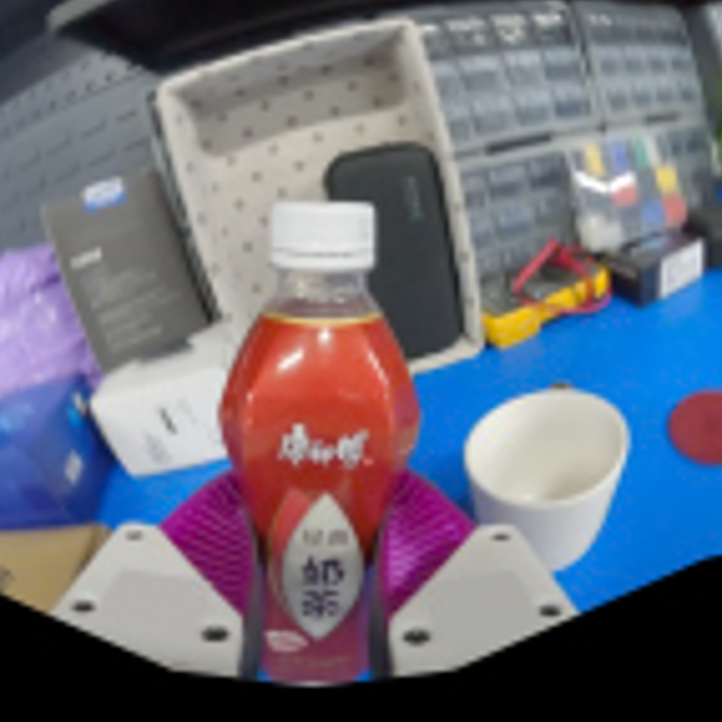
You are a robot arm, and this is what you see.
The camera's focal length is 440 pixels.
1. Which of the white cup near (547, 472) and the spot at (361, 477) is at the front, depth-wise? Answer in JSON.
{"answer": "spot at (361, 477)"}
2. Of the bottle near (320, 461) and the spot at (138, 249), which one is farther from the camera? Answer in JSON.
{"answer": "spot at (138, 249)"}
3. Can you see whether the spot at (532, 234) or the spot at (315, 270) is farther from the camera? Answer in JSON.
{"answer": "spot at (532, 234)"}
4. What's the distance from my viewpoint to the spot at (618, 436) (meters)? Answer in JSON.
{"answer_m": 0.202}
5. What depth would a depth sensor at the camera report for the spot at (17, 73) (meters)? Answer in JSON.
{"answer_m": 0.438}
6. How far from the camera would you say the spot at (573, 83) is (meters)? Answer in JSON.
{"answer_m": 0.439}
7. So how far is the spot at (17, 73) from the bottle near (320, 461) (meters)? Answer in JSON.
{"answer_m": 0.809}
